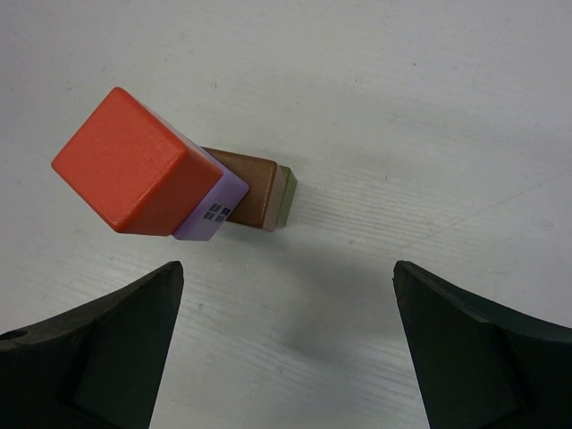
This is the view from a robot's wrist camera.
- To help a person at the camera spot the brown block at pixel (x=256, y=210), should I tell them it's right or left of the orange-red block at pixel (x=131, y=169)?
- right
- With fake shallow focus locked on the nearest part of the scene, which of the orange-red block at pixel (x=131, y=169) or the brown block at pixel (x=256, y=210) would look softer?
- the brown block
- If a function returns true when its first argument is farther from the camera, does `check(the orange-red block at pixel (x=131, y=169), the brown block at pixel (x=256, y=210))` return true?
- no
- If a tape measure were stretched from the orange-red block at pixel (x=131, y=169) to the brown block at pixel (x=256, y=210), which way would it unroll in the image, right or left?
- right
